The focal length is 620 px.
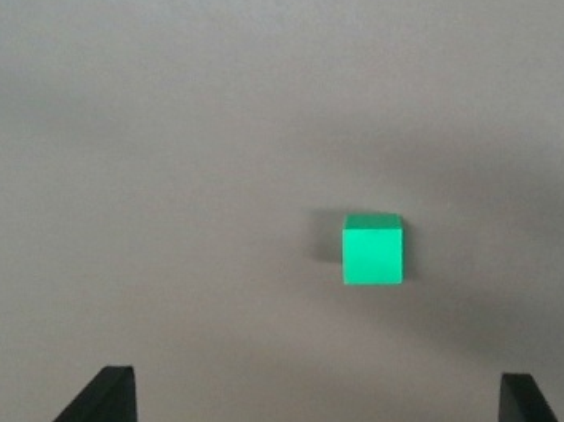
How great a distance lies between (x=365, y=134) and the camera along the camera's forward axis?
1.237 ft

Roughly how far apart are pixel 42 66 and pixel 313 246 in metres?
0.202

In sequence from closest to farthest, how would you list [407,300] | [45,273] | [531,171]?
[531,171] < [407,300] < [45,273]

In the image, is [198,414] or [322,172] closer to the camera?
[322,172]

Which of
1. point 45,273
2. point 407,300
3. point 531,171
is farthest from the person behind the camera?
point 45,273

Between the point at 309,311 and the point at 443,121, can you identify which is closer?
the point at 443,121

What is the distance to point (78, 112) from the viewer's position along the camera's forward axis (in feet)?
1.311

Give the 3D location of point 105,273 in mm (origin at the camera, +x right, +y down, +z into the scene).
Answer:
(-114, 40, 425)

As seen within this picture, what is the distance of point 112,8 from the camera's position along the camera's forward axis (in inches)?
14.96

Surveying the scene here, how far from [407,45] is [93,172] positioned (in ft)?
0.699

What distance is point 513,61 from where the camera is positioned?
352 mm

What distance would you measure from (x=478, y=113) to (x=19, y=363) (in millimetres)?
350

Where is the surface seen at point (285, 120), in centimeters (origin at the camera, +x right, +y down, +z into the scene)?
(0.3, -5.6, 38.2)

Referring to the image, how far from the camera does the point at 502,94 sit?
35.8 cm

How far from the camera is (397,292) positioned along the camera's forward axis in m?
0.399

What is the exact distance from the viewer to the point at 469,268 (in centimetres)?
38.8

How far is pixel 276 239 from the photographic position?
40.3 cm

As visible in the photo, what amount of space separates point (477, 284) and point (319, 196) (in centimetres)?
11.6

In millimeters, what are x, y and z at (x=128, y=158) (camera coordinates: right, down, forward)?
(-96, -34, 403)

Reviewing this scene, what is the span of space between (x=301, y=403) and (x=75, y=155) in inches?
8.71

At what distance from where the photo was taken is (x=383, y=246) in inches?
14.21

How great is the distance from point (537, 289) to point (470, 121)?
0.118 meters

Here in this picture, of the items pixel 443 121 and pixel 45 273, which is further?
pixel 45 273
